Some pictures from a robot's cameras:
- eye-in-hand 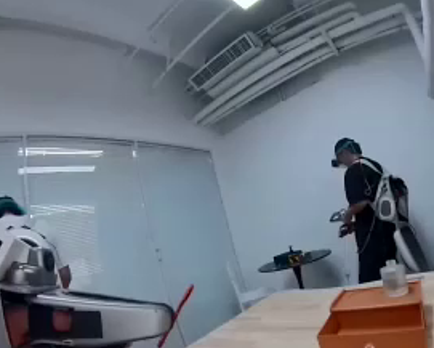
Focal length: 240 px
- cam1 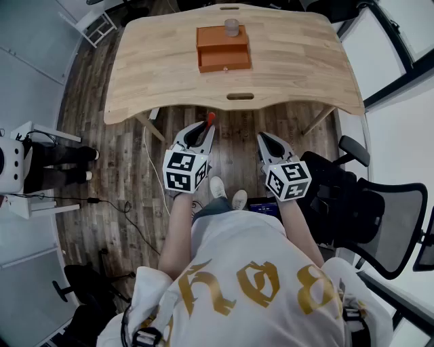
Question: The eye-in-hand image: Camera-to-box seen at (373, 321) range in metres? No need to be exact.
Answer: 0.4 m

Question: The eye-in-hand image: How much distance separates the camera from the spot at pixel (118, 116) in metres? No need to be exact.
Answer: 2.7 m

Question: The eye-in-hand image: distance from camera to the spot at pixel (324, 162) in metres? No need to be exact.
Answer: 2.5 m

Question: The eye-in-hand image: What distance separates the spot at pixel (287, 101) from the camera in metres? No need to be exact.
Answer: 2.9 m

